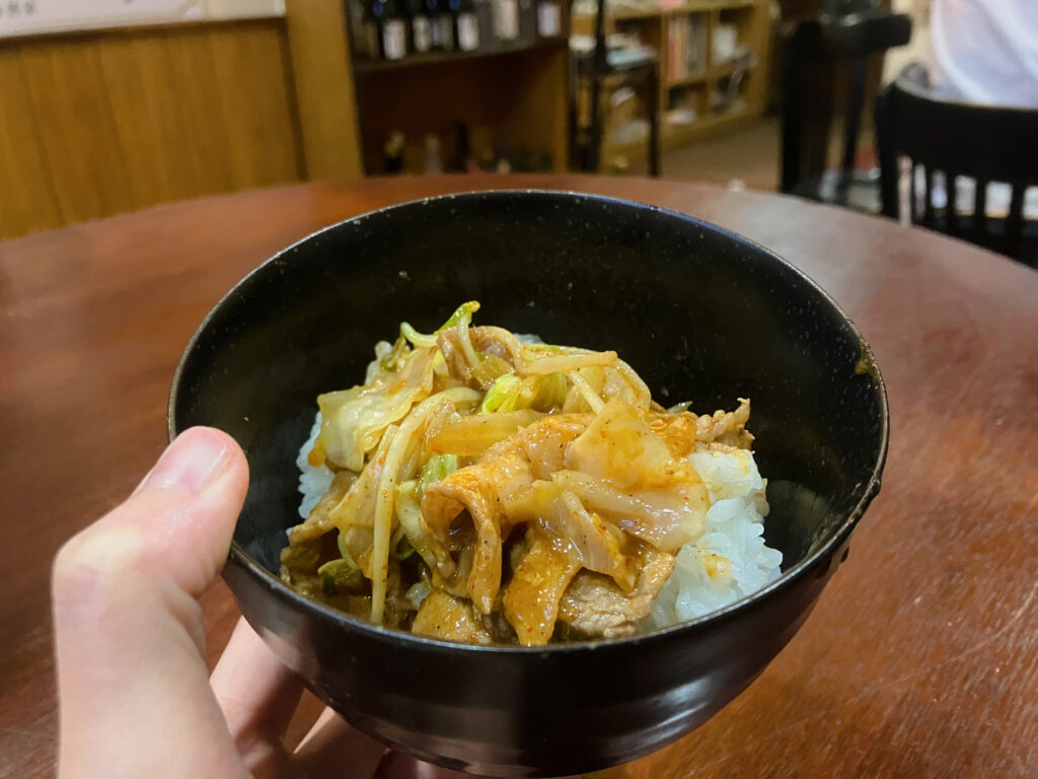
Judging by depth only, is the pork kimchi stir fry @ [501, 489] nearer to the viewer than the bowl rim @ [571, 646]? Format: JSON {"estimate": false}
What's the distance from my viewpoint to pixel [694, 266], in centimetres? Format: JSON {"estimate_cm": 23.8}
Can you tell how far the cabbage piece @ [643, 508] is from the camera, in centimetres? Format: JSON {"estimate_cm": 19.6}
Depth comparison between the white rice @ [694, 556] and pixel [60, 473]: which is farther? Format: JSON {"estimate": "pixel [60, 473]"}
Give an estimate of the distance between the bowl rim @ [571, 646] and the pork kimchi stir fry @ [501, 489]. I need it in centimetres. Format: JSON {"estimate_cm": 5.0}
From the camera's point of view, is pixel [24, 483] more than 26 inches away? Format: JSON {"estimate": false}
